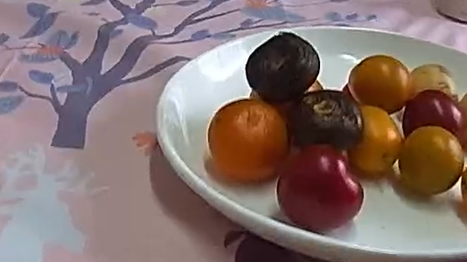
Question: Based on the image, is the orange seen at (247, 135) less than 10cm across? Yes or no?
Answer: yes

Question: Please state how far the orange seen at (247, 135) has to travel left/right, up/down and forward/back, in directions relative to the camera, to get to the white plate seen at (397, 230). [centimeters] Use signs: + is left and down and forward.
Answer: [-7.7, 4.9, -1.1]

